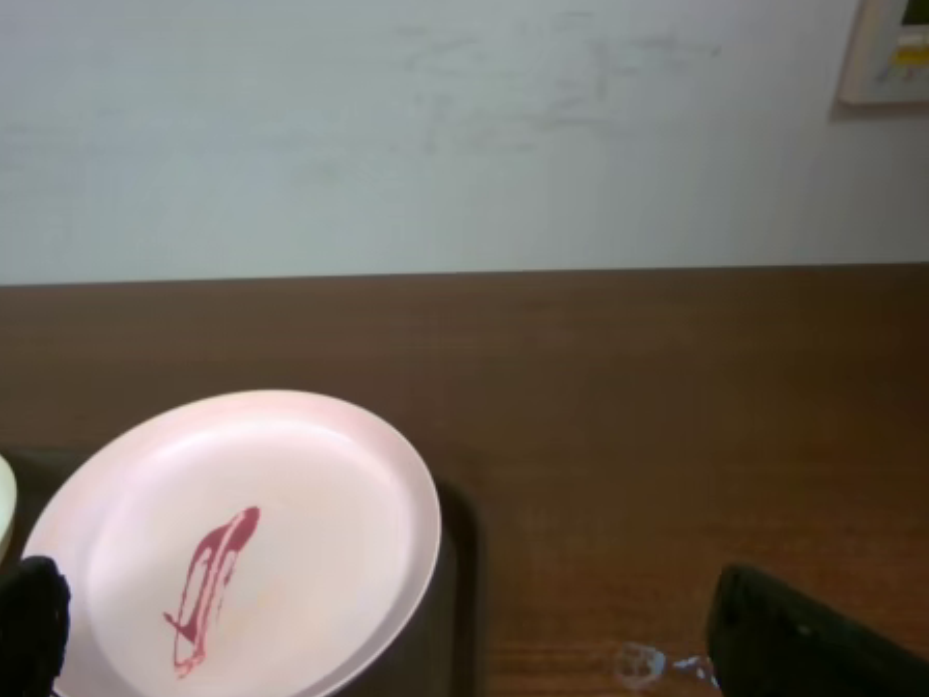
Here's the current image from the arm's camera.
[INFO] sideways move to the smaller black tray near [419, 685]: Right by 0.014 m.
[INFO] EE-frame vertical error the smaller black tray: Down by 0.161 m.
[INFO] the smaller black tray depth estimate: 0.266 m.
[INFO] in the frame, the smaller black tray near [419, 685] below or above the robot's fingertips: Below.
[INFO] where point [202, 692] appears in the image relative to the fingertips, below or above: Below.
